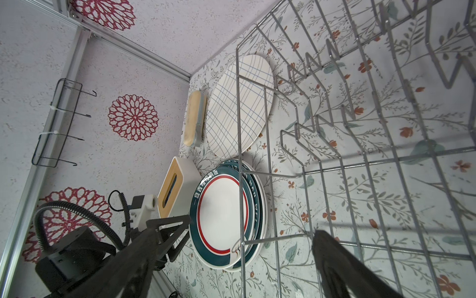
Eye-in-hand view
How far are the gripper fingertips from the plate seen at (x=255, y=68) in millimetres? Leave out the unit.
383
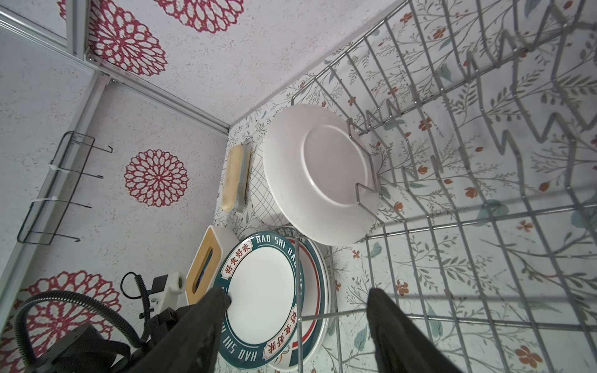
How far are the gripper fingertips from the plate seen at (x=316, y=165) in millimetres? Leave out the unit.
154
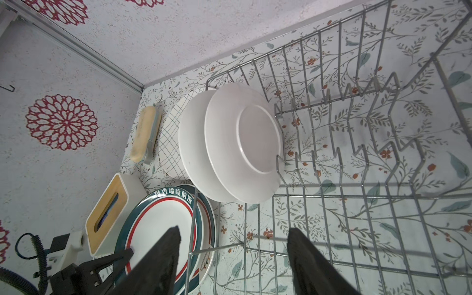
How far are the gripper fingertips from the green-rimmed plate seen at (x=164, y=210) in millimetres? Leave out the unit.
343
